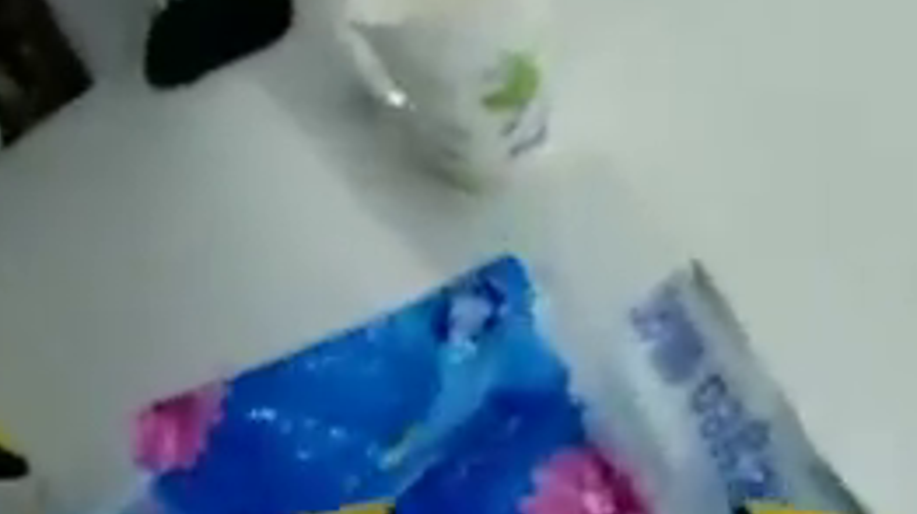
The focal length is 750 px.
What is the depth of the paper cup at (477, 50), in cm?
23.6
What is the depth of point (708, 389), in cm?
17.2
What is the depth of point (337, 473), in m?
0.166
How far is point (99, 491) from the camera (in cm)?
20.2
